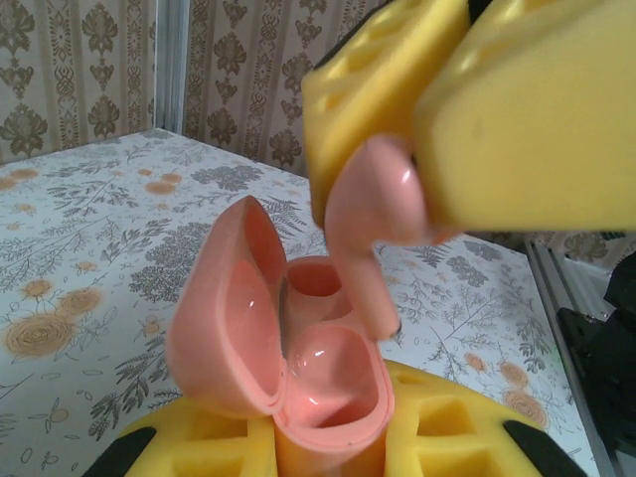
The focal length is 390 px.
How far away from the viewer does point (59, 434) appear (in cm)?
23.1

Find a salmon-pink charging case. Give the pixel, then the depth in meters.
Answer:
(328, 398), 0.071 meters

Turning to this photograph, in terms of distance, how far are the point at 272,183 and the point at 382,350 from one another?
37.0 centimetres

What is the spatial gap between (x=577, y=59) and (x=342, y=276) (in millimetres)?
39

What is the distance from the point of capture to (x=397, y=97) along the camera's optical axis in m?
0.066

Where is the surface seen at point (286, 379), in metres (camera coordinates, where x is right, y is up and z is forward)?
(-0.006, -0.025, 0.070)

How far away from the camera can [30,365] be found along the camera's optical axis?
26.6cm

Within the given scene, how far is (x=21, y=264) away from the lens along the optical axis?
346 mm

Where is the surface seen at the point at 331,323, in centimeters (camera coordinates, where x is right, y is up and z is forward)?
(0.2, -1.8, 8.3)

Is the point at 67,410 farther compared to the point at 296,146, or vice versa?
the point at 296,146

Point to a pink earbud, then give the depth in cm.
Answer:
(373, 213), 4.8 cm

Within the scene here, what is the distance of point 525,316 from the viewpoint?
0.466 m

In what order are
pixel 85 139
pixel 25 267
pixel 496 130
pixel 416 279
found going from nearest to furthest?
pixel 496 130
pixel 25 267
pixel 416 279
pixel 85 139

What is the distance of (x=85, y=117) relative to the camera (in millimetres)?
626

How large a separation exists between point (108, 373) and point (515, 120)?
0.309 meters

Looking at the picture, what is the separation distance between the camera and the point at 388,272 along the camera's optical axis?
18.98 inches

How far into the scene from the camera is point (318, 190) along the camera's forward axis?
55 mm

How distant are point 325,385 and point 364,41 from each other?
7.1 cm

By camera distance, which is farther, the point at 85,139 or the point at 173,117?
the point at 173,117
